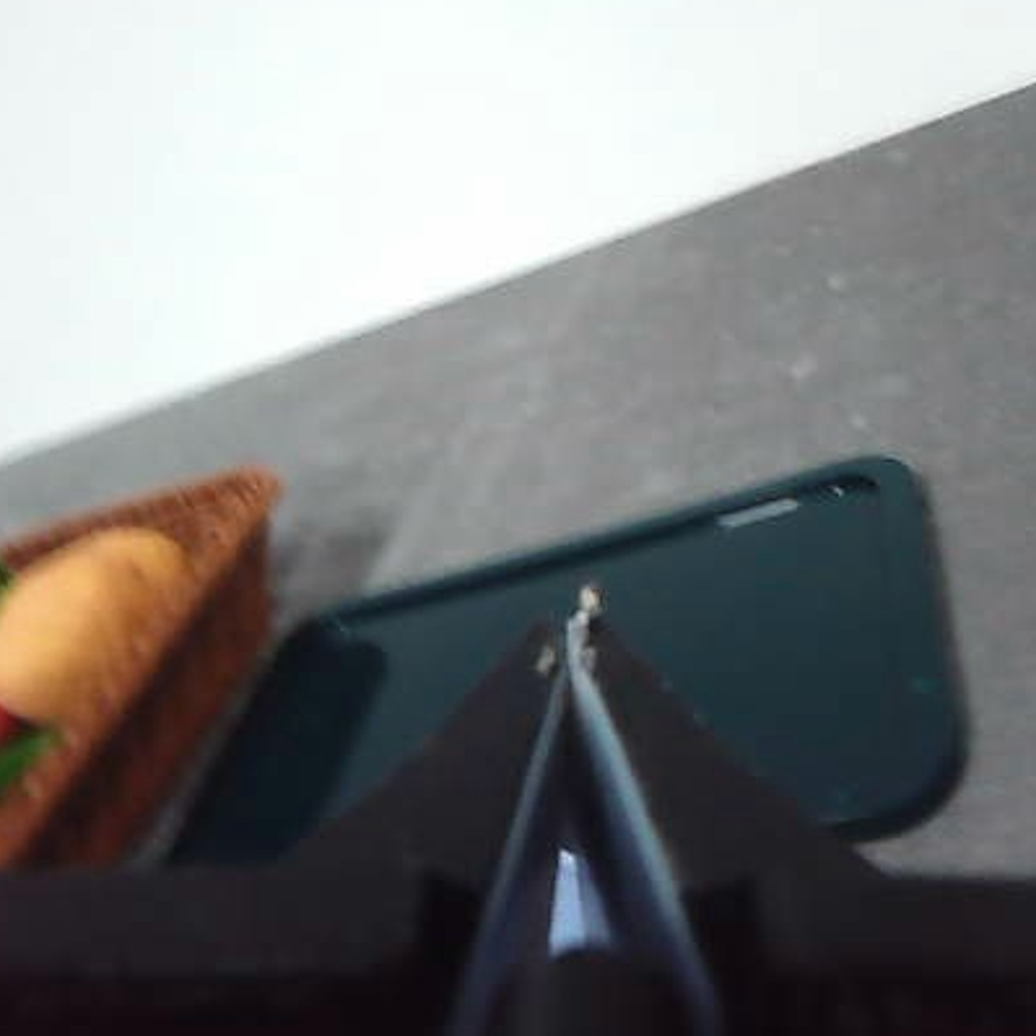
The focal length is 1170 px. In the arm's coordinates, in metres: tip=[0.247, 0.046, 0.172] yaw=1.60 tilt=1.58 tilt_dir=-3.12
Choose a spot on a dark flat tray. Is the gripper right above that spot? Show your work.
Dark flat tray: at (756, 660)
Where the gripper would land: below the picture
Gap right in the picture: about 0.006 m
Gap up in the picture: about 0.192 m
Picture right, in the arm's axes = (cos(yaw), sin(yaw)) = (cos(1.60), sin(1.60)) = (-0.029, 1.000)
Picture up, in the arm's axes = (-sin(yaw), cos(yaw)) = (-1.000, -0.029)
Move = gap right * picture right + gap up * picture up = 0.006 * (-0.029, 1.000) + 0.192 * (-1.000, -0.029) = (-0.192, 0.000) m
Target = tip + move = (0.247, 0.046) + (-0.192, 0.000) = (0.055, 0.046) m
Length of the move = sqrt((-0.192)^2 + 0.000^2) = 0.192 m
Lined up (within 0.02 m)? 0.192 >= 0.02, so no
